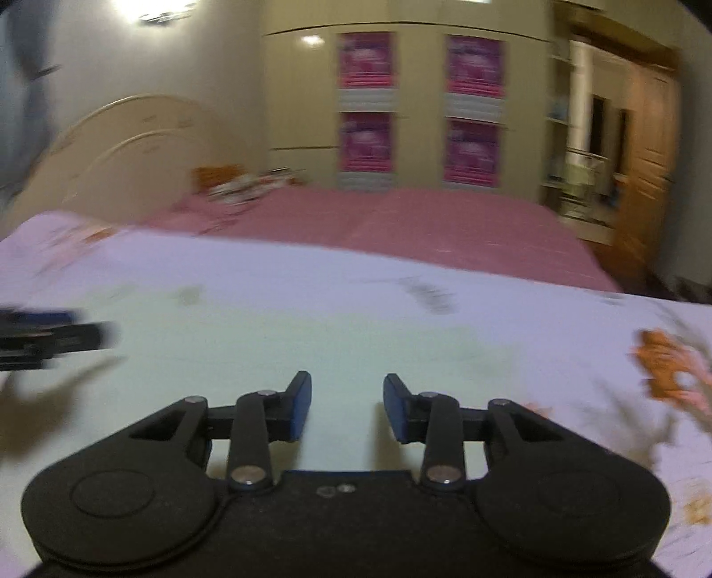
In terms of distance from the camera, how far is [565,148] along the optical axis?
2.082m

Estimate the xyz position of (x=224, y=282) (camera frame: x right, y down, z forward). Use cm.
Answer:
(-12.3, -2.3, 30.5)

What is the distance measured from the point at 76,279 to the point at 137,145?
1.253m

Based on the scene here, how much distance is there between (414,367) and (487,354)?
2.72 inches

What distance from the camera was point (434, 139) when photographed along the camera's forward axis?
6.761 feet

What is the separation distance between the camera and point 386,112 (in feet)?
6.672

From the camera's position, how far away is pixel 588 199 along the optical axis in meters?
3.427

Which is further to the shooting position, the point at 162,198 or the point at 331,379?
the point at 162,198

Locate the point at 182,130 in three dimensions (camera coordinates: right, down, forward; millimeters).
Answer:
(-883, -919, 1402)

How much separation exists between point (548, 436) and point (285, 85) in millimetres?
2642

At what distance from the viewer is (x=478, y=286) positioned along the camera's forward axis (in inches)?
11.90

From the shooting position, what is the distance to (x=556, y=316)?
0.858ft

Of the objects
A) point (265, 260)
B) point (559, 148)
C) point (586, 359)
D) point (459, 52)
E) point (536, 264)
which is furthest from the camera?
point (559, 148)

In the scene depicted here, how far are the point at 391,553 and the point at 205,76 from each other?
2.160 metres

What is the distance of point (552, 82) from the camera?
5.653 feet

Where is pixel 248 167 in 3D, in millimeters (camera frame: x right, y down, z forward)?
(-718, -972, 2113)

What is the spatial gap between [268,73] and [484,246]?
2107 mm

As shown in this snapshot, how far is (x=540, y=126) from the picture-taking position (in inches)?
70.80

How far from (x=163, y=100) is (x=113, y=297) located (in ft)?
5.011

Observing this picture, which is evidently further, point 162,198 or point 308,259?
point 162,198

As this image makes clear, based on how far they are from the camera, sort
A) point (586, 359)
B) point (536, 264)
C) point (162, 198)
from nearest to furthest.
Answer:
1. point (586, 359)
2. point (536, 264)
3. point (162, 198)

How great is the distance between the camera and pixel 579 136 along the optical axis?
3439 mm

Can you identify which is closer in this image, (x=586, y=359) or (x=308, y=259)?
(x=586, y=359)
